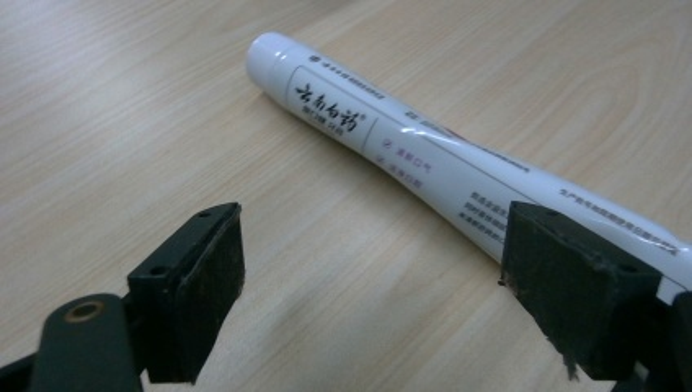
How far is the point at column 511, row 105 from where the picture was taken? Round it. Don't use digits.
Seventeen centimetres.

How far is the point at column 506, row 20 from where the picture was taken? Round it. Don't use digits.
Twenty-one centimetres.

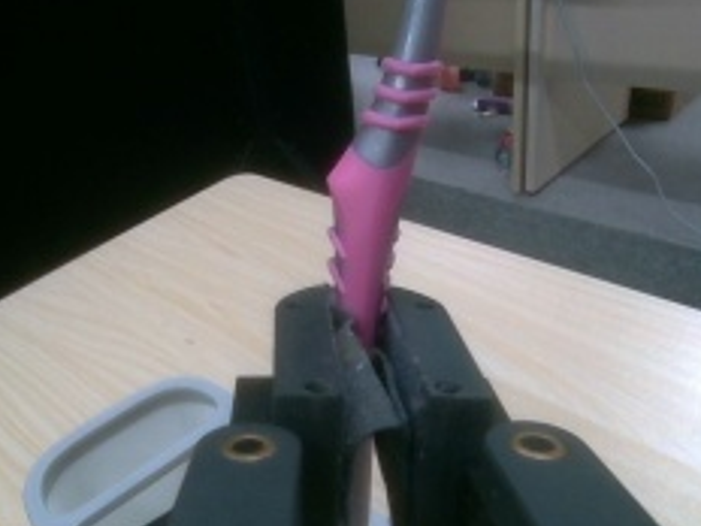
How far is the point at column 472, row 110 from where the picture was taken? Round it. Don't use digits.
Two hundred twenty-nine centimetres.

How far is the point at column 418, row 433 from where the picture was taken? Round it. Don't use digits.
Eight centimetres.

